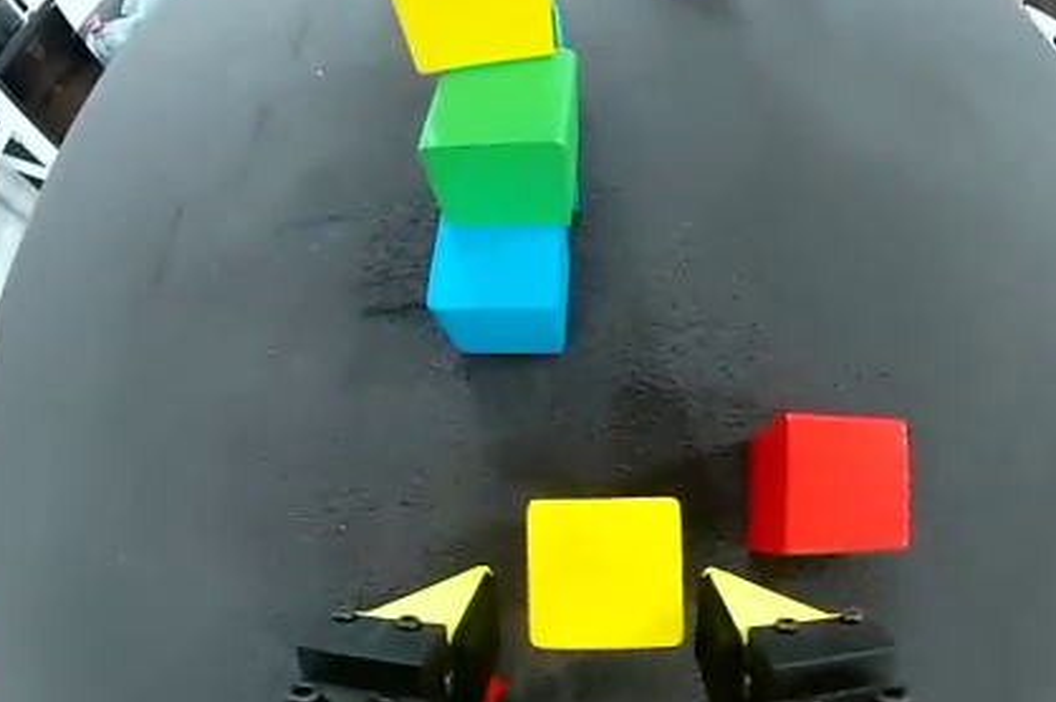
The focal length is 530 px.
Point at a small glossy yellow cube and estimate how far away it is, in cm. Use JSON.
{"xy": [605, 571], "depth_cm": 9.8}
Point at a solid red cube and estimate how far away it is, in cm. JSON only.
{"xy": [829, 486], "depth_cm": 10.7}
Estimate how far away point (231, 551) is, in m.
0.127
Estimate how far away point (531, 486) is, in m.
0.135
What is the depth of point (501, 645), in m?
0.121
